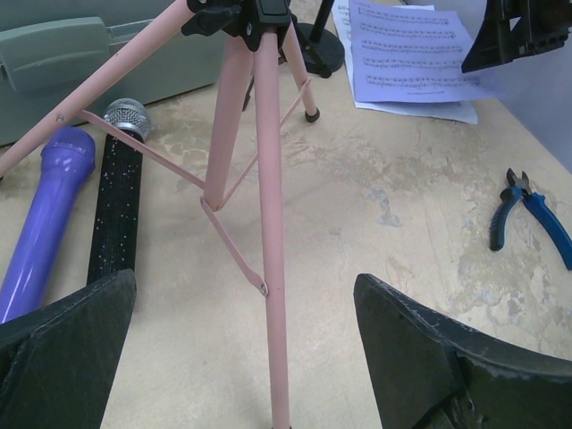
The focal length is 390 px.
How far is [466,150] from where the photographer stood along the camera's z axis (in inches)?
23.02

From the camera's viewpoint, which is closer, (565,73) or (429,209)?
(429,209)

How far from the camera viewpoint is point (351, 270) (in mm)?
423

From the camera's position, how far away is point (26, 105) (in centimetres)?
35.6

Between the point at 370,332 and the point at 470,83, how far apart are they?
0.65 m

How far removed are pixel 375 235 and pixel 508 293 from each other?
0.554ft

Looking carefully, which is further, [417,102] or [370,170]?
[417,102]

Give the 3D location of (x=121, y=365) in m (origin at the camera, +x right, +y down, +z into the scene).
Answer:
(-0.138, 0.126, 0.314)

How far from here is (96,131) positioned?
431mm

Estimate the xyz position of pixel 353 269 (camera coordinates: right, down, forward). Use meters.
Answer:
(0.073, 0.060, 0.425)

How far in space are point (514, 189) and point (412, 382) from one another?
1.727 feet

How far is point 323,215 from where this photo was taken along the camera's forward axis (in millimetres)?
453

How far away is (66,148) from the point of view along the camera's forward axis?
1.169 feet

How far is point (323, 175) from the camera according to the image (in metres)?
0.49

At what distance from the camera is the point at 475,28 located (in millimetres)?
747

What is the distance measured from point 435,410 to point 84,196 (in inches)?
15.38

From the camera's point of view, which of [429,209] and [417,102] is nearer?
[429,209]

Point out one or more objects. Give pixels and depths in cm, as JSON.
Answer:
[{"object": "black silver-headed microphone", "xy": [118, 197], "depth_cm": 35.6}, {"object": "purple microphone", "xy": [45, 232], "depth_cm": 32.2}]
